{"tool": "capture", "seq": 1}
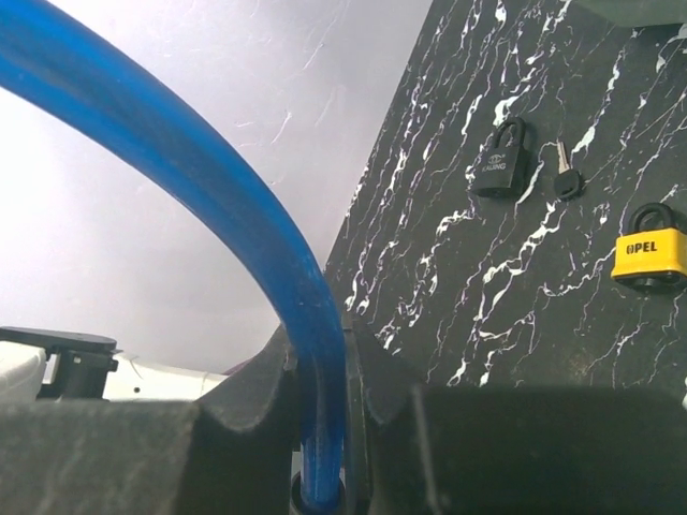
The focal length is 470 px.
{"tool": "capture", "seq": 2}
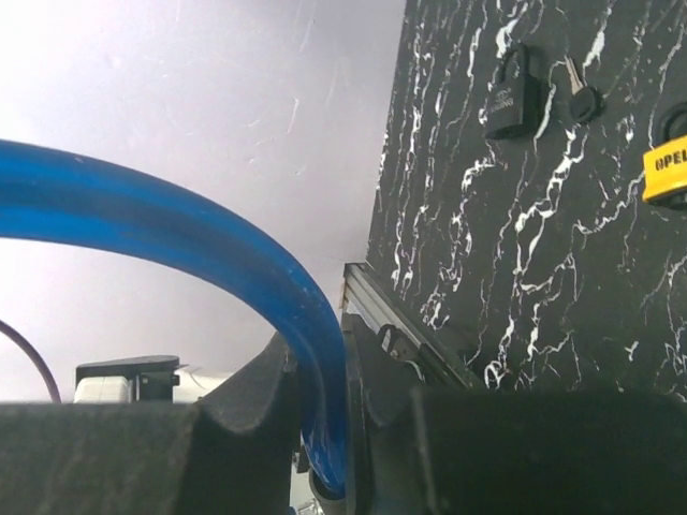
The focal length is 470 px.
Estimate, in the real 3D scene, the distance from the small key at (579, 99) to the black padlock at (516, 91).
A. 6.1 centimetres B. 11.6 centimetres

A

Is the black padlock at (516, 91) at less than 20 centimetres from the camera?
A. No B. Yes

A

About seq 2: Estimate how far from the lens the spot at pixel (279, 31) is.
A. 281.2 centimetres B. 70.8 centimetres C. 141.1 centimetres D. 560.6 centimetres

B

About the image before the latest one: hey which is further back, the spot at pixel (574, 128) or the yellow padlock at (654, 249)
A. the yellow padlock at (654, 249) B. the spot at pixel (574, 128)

B

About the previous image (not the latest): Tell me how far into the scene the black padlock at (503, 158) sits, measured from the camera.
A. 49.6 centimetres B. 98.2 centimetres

A

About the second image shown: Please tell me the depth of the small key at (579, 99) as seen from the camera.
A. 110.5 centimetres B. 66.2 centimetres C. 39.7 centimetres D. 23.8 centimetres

C

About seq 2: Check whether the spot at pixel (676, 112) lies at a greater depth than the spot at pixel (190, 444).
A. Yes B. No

A

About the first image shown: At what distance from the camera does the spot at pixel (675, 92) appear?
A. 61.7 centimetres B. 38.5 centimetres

B

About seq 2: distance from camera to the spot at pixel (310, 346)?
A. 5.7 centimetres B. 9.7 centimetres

B

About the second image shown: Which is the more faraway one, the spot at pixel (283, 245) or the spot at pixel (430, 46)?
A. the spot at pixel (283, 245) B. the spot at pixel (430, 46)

A

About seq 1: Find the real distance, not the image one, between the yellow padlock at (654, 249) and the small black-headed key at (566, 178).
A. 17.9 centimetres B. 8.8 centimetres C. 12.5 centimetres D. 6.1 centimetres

C

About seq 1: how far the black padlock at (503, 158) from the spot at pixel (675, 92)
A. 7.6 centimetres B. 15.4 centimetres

B

